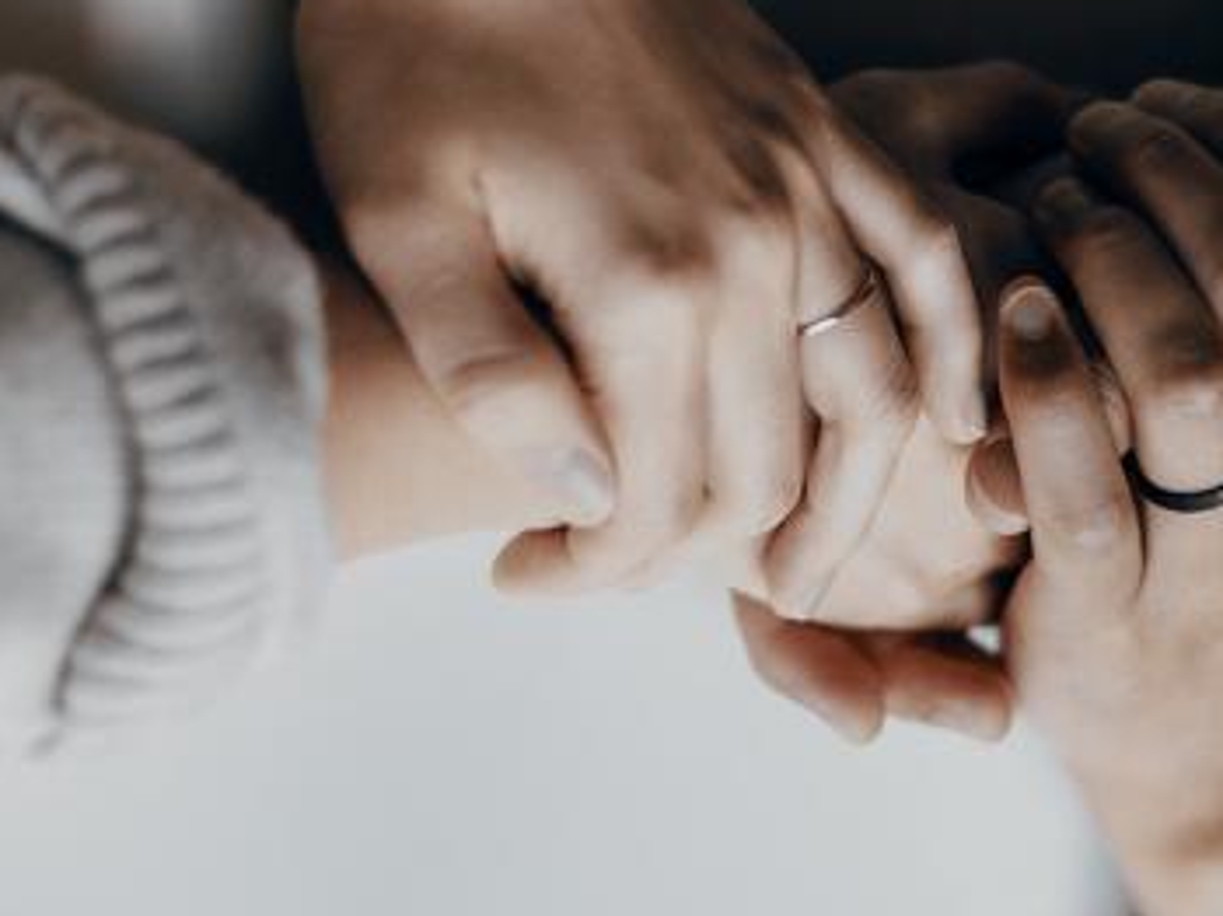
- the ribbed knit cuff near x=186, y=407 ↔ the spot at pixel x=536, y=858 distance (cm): 21.3
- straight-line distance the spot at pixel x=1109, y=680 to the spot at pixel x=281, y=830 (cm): 18.6
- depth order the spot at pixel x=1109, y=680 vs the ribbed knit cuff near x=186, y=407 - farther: spot at pixel x=1109, y=680
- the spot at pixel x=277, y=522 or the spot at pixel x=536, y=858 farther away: spot at pixel x=536, y=858
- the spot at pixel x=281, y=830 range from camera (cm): 64.7
